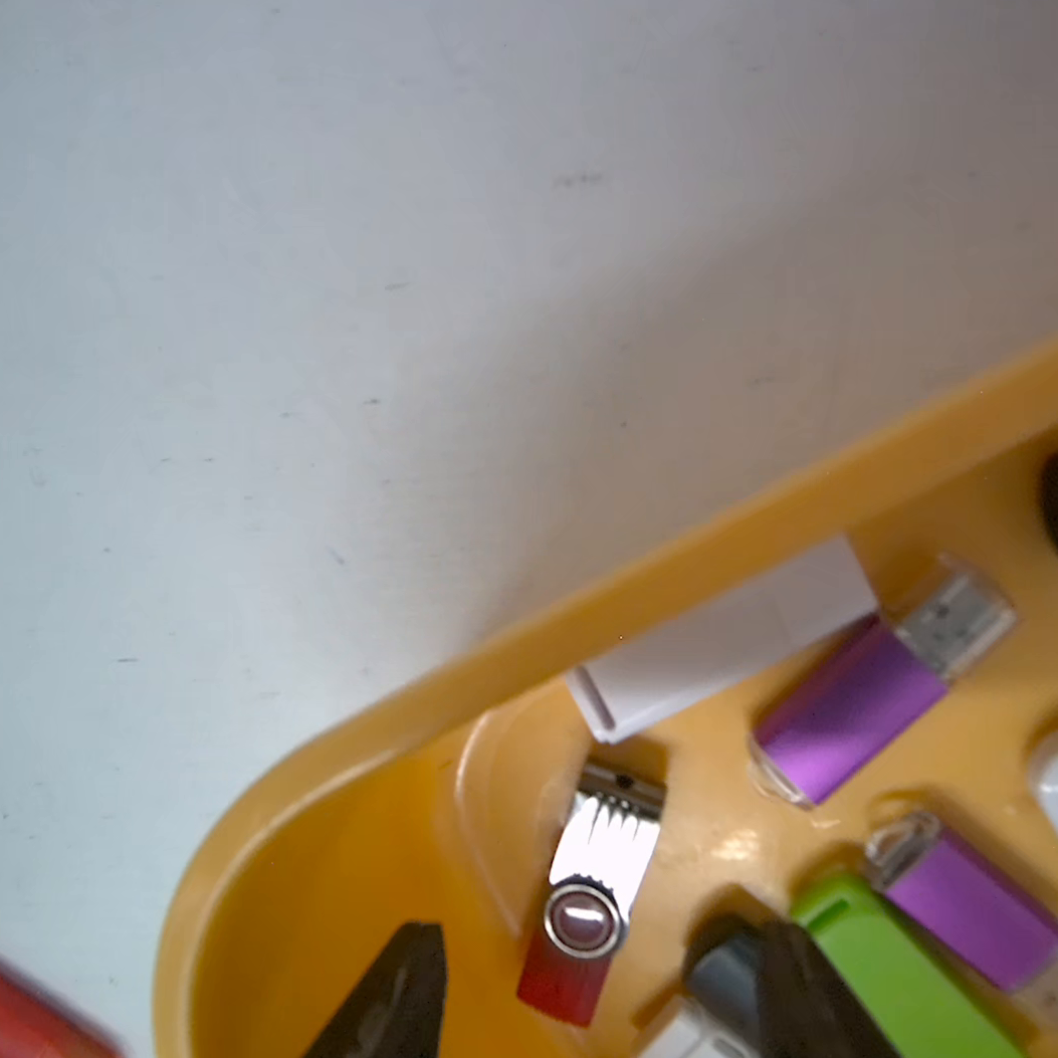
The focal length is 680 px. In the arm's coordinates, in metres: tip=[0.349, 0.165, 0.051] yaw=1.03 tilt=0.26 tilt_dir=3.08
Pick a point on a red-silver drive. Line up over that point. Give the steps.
Red-silver drive: pixel (594, 897)
Going straight down, the gripper lands at: (606, 815)
Error right in the picture ≈ -0.002 m
Error up in the picture ≈ -0.018 m
Picture right, in the arm's axes = (cos(yaw), sin(yaw)) = (cos(1.03), sin(1.03)) = (0.515, 0.857)
Picture up, in the arm's axes = (-sin(yaw), cos(yaw)) = (-0.857, 0.515)
Move = error right × picture right + error up × picture up = -0.002 × (0.515, 0.857) + (-0.018) × (-0.857, 0.515) = (0.014, -0.011) m
Target = tip + move = (0.349, 0.165) + (0.014, -0.011) = (0.363, 0.154) m
Length of the move = √(0.014² + (-0.011)²) = 0.018 m
Lined up before moving (within 0.02 m)? 0.018 < 0.02, so yes
